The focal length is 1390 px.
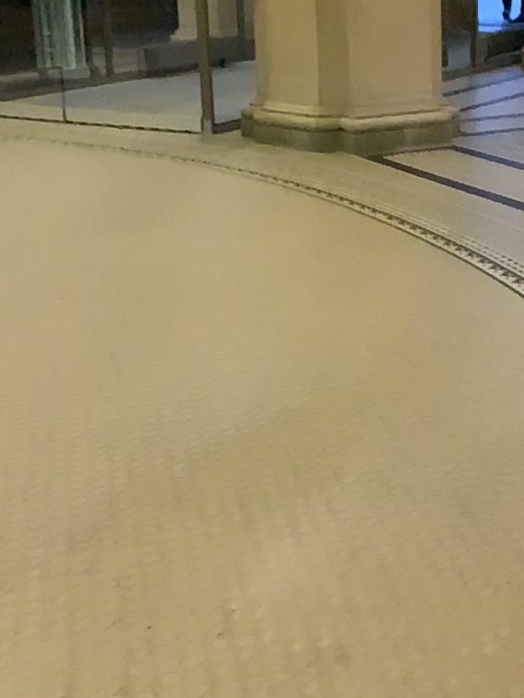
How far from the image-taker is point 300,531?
3.50 meters

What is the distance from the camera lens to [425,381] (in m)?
4.48

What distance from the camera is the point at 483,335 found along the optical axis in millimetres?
4869

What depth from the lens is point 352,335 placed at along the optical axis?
4.93 meters

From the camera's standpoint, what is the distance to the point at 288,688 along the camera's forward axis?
9.24 ft

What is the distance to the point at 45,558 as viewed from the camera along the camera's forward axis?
3.42 metres

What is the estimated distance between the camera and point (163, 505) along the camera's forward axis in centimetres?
369

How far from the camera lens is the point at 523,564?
128 inches
